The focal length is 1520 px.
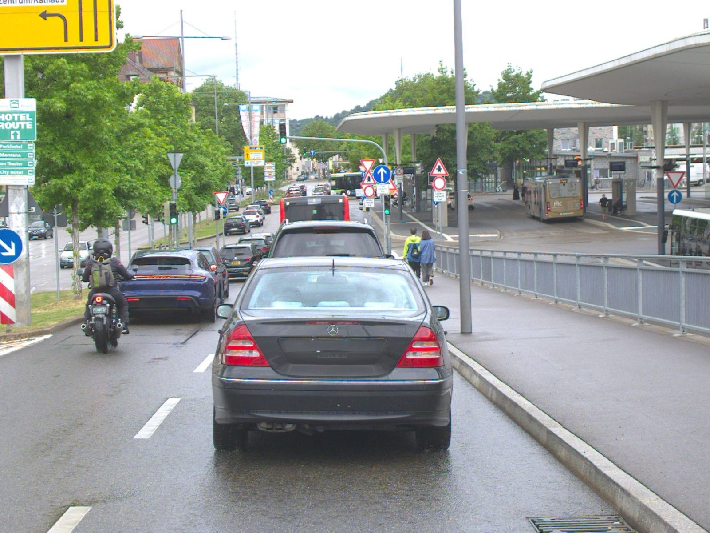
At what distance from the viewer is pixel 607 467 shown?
9249 millimetres

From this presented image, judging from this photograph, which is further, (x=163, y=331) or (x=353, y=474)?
(x=163, y=331)

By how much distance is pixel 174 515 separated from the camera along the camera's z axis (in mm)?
8663

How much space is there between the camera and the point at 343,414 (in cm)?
977

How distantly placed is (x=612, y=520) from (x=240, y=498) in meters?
2.17

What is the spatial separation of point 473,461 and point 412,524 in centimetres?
251

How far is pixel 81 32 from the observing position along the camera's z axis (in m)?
26.6

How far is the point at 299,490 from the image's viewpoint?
30.8 ft

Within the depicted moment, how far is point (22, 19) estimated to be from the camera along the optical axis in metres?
26.5

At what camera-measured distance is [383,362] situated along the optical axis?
9.77 m

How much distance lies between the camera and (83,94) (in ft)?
118

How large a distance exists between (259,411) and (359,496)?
918 millimetres

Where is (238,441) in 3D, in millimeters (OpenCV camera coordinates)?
(-799, 1183, 10365)

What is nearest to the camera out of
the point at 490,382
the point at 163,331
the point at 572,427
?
the point at 572,427

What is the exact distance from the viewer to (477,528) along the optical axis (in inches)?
318

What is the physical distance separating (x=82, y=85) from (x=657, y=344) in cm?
2160

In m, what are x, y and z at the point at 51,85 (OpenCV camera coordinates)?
(-7.36, -4.37, 36.77)

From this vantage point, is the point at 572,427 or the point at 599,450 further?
the point at 572,427

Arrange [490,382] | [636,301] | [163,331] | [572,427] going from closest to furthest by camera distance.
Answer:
[572,427] → [490,382] → [636,301] → [163,331]

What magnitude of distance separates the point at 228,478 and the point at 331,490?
2.45 feet

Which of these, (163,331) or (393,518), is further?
(163,331)

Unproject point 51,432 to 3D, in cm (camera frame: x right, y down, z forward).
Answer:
(-246, 133, 1227)

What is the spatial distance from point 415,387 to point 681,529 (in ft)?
9.41
